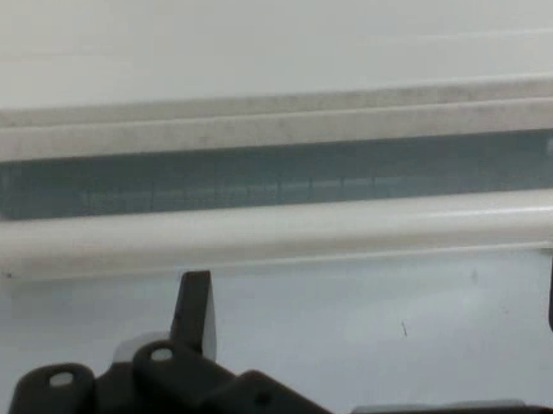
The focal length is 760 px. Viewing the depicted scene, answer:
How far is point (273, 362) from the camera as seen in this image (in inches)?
23.14

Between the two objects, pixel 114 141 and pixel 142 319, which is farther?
pixel 142 319

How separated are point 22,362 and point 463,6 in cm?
43.0

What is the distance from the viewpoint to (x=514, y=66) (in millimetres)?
306

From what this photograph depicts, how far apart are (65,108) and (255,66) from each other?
7.6 centimetres

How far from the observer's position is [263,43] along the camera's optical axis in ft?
1.010

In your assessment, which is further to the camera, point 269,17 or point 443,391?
point 443,391

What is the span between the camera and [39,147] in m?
0.316

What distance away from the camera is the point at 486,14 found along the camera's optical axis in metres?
0.314

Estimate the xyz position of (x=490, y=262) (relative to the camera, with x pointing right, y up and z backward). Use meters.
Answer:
(0.170, -0.044, -0.617)

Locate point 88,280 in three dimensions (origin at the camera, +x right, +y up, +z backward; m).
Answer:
(-0.149, -0.058, -0.605)

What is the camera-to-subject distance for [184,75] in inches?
11.86

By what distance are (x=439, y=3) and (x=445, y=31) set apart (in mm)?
14

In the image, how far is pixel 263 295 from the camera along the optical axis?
60.4cm

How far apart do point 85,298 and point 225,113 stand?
340 mm

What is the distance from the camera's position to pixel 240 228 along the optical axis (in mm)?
320

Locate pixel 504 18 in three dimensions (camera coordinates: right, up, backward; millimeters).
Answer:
(92, 76, -313)

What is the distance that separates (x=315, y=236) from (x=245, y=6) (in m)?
0.099

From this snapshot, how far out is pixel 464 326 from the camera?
0.601m

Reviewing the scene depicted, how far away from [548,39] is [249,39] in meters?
0.119

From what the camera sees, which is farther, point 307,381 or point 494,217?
point 307,381
